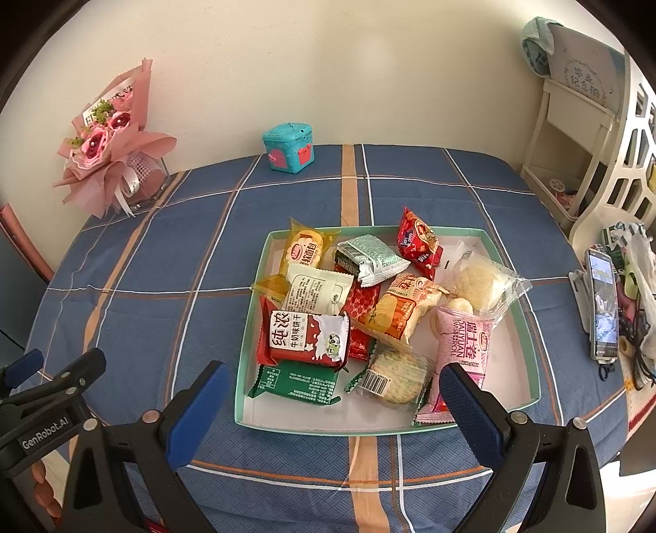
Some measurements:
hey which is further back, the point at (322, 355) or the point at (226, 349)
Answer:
the point at (226, 349)
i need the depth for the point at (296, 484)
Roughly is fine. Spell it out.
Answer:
seventeen centimetres
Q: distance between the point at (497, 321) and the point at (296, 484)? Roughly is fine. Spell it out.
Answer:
twenty-five centimetres
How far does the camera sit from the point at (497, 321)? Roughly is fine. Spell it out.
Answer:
twenty-two centimetres
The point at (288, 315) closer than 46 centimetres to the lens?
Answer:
yes
